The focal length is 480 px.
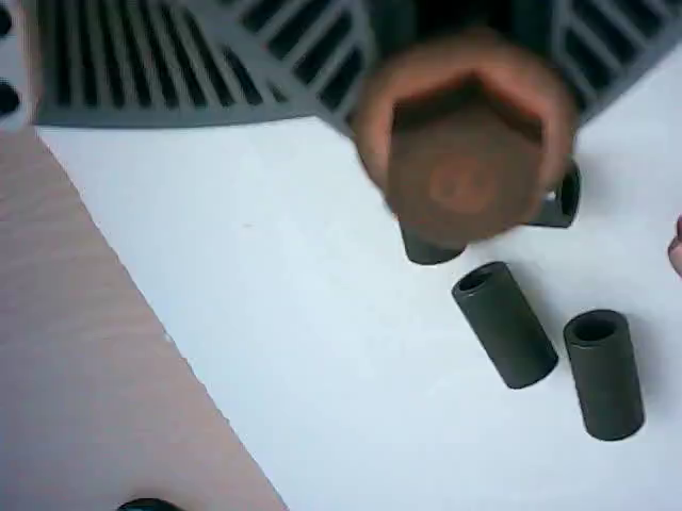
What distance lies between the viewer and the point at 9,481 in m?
0.169

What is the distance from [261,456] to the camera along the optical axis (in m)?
0.200

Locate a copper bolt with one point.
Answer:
[466, 160]

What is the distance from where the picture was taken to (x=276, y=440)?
0.205 metres
